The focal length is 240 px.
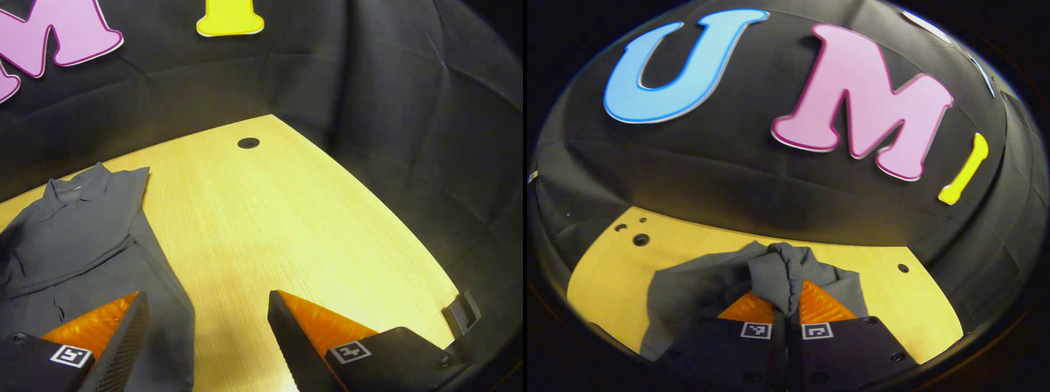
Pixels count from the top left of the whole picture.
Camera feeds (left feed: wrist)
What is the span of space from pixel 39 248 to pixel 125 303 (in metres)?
0.409

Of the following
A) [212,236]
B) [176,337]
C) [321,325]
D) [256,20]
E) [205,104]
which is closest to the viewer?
[321,325]

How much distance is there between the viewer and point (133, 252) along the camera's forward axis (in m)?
0.322

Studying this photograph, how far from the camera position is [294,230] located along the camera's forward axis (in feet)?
1.167

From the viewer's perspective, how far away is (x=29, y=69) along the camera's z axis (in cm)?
23.2

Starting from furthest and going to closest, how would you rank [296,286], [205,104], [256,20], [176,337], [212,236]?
[205,104] → [256,20] → [212,236] → [296,286] → [176,337]

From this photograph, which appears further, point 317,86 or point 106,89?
point 317,86

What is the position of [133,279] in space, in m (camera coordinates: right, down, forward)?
(-0.174, 0.138, 0.285)

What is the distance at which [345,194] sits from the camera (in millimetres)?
408

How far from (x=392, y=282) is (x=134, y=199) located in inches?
17.98

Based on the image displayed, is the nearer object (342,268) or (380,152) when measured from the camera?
(342,268)

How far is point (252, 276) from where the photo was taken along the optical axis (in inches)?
11.75

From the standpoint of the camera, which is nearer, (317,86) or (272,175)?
(272,175)

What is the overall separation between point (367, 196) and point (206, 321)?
339mm

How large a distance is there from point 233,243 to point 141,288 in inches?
6.00

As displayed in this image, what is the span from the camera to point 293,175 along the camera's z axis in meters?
0.458

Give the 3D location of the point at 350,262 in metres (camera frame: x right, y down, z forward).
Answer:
(0.128, 0.102, 0.304)

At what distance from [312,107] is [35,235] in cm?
81.6

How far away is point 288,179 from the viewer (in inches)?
17.80

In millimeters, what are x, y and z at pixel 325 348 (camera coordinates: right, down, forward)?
(32, 71, 79)

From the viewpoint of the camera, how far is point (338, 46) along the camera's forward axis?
504mm

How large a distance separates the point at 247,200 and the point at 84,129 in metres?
0.441

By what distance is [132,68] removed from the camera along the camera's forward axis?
1.240ft
